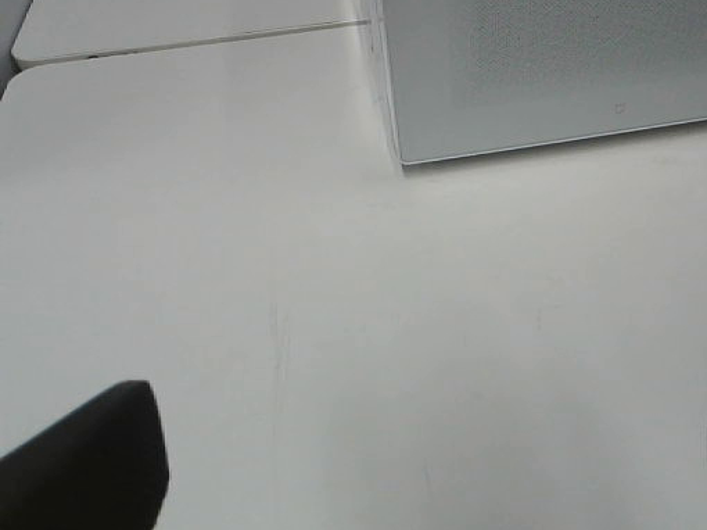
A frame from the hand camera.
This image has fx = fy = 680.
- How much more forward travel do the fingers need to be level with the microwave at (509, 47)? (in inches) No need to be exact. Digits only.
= 15
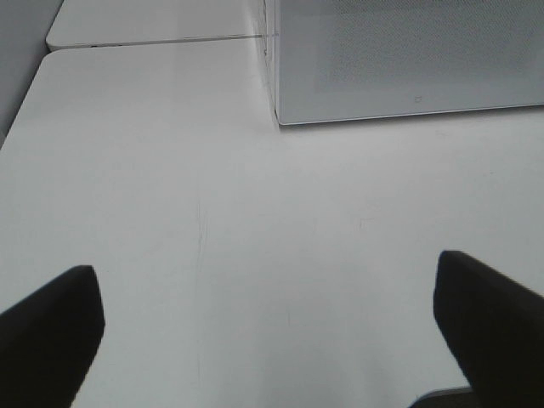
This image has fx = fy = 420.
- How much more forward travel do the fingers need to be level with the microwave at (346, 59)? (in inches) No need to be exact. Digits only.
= 15
